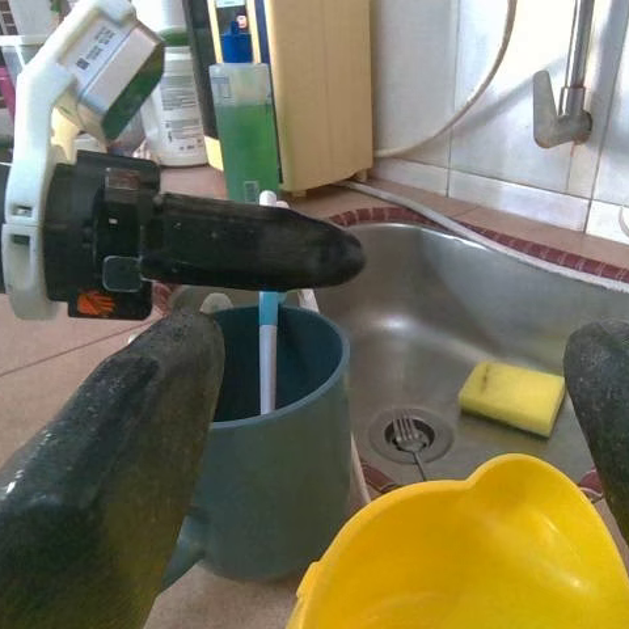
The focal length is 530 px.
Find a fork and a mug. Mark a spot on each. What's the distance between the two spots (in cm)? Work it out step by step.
Fork: pixel (410, 439), depth ≈ 53.3 cm
Mug: pixel (269, 510), depth ≈ 18.5 cm
Difference across the image ≈ 10.4 cm
Depth difference = 53.3 - 18.5 = 34.8 cm
Distance = sqrt(difference across the image^2 + depth difference^2) = sqrt(10.4^2 + 34.8^2) = 36.3 cm
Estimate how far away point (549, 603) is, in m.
0.153
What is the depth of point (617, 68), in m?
0.495
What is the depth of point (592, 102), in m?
0.522
